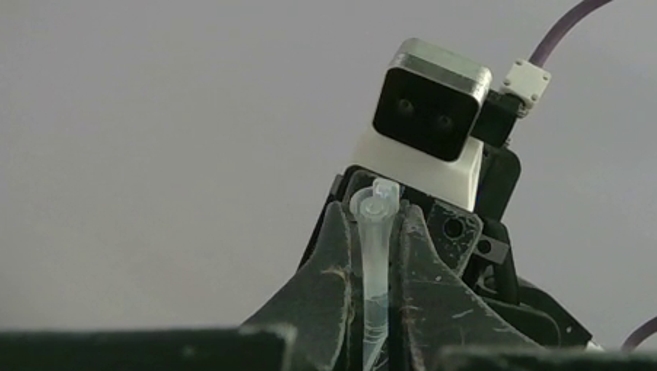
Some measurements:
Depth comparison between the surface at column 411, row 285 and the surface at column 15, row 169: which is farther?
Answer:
the surface at column 15, row 169
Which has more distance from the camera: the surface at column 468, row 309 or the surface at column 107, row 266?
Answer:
the surface at column 107, row 266
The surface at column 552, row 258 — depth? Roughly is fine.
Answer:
~726mm
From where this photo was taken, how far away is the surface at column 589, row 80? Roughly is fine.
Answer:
~729mm
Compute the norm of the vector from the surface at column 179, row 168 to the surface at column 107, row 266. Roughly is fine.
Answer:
~138mm
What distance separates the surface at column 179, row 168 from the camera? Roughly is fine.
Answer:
~751mm
